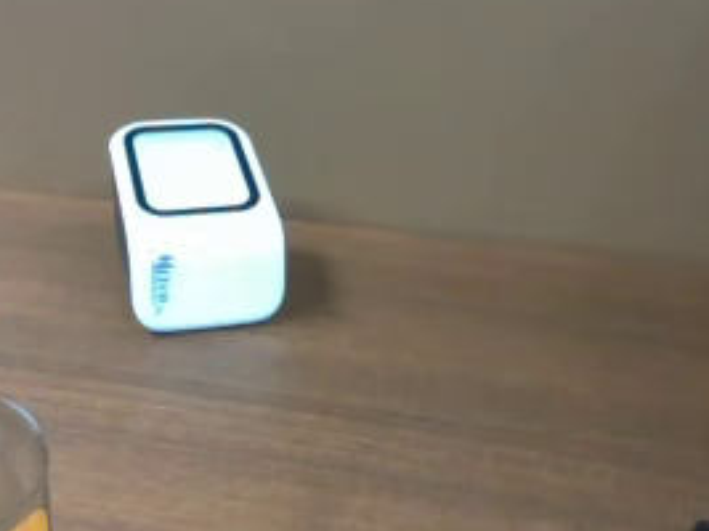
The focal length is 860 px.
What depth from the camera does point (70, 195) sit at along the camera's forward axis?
25.68 inches

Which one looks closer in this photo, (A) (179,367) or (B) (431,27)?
(A) (179,367)

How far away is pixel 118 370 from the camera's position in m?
0.451

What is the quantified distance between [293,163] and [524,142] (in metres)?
0.162

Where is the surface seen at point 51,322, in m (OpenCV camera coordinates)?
(-0.176, 0.033, 0.485)

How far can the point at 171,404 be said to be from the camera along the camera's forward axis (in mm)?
429

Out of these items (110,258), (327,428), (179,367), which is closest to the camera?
(327,428)

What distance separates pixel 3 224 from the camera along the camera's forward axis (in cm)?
59.5

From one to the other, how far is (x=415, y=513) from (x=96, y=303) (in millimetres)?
239

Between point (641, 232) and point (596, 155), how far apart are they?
6.8cm

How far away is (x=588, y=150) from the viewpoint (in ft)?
1.987

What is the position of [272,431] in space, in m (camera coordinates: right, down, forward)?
(-0.041, 0.080, 0.418)

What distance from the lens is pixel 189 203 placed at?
49.0cm

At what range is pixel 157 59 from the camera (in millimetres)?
599

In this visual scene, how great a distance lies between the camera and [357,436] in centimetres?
42.0

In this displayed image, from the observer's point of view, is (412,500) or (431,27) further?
(431,27)

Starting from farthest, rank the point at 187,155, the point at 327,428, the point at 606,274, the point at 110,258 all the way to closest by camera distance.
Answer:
the point at 606,274
the point at 110,258
the point at 187,155
the point at 327,428

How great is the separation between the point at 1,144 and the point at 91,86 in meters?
0.093

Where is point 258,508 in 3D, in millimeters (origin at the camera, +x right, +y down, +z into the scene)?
(-42, 104, 369)

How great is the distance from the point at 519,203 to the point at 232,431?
303mm

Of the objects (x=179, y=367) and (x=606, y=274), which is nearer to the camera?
(x=179, y=367)

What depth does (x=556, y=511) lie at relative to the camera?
38.8 centimetres

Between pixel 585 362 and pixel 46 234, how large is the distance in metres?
0.364
